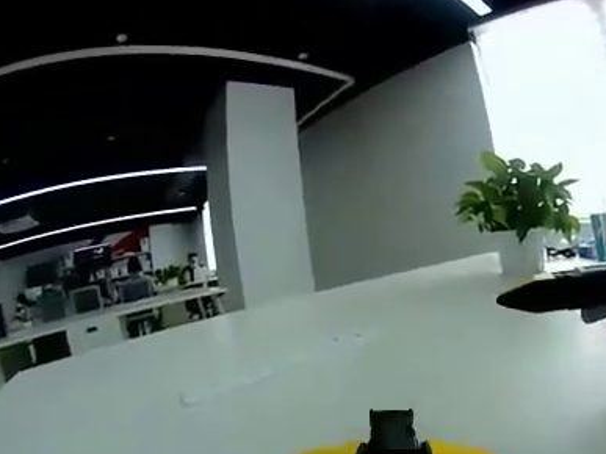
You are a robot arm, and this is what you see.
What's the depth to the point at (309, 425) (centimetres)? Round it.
About 24 centimetres
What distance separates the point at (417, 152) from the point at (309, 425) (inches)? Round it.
About 107 inches
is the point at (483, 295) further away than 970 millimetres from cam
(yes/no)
No
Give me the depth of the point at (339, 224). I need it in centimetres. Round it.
About 354 centimetres
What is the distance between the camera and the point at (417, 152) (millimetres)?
About 2667 millimetres
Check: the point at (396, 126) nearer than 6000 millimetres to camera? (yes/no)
Yes
